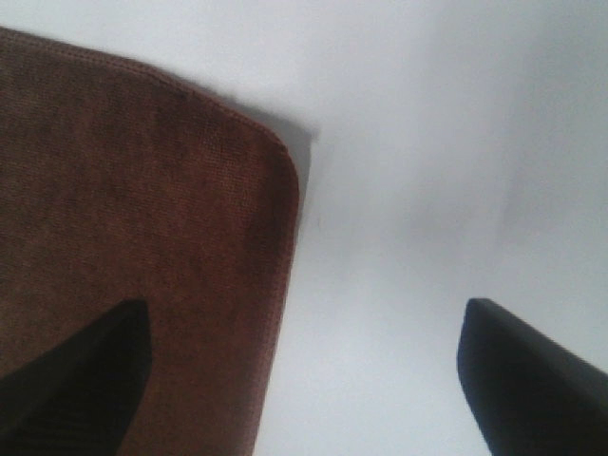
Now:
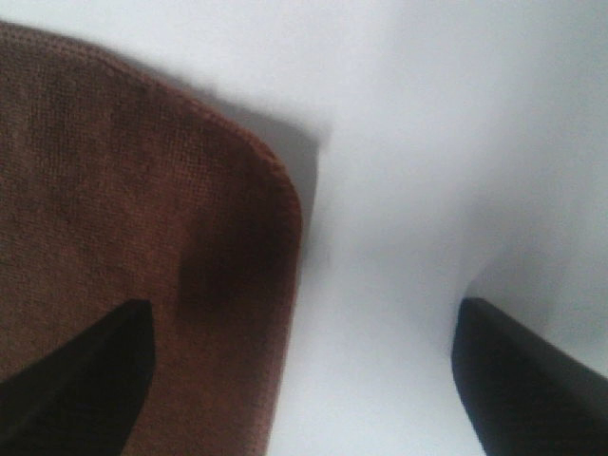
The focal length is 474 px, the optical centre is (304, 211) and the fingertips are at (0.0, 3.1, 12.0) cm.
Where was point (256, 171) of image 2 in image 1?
[265, 155]
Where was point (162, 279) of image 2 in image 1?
[189, 243]
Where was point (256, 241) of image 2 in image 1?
[265, 209]
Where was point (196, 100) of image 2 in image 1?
[221, 103]
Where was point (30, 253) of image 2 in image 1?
[83, 224]
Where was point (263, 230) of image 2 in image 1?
[271, 199]
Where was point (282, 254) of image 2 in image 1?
[283, 219]
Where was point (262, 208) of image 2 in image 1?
[270, 183]
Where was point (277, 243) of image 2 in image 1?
[279, 211]
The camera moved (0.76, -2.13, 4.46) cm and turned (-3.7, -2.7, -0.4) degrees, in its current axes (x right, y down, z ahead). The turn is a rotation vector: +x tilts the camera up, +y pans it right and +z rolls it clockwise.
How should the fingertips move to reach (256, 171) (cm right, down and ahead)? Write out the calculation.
Match in image 1: (265, 155)
Lens distortion: small
Without the rotation = (265, 155) rotated by (3.7, 2.7, 0.4) degrees = (288, 124)
Parallax in y = 124 - 171 = -47 px
Pixels from centre = 124 - 211 = -87 px
Depth = (focal length * move down - pixels from centre * move ahead) / parallax = (474 * (-2.13) - (-87) * 4.46) / (-47) = (-1009.62 - (-388.02)) / (-47) = -621.6 / (-47) = 13.2 cm
Right of the camera = (x - centre x) * depth / focal length = (256 - 304) * 13.2 / 474 = -1.3 cm
Down from the camera = (y - centre y) * depth / focal length = (171 - 211) * 13.2 / 474 = -1.1 cm
From the fingertips = (right, down, depth) - fingertips = (-1.3, -1.1, 13.2) - (0.0, 3.1, 12.0) = (-1.3, -4.2, 1.2) cm
Between the fingers? no
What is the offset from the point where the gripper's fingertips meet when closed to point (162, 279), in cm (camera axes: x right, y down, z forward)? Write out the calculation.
Match in image 1: (189, 243)
Lens distortion: small
Without the rotation = (189, 243) rotated by (3.7, 2.7, 0.4) degrees = (213, 211)
Parallax in y = 211 - 279 = -68 px
Pixels from centre = 211 - 211 = 0 px
Depth = (focal length * move down - pixels from centre * move ahead) / parallax = (474 * (-2.13) - 0 * 4.46) / (-68) = (-1009.62 - 0) / (-68) = -1009.62 / (-68) = 14.8 cm
Right of the camera = (x - centre x) * depth / focal length = (162 - 304) * 14.8 / 474 = -4.4 cm
Down from the camera = (y - centre y) * depth / focal length = (279 - 211) * 14.8 / 474 = 2.1 cm
From the fingertips = (right, down, depth) - fingertips = (-4.4, 2.1, 14.8) - (0.0, 3.1, 12.0) = (-4.4, -1.0, 2.8) cm
Between the fingers? no
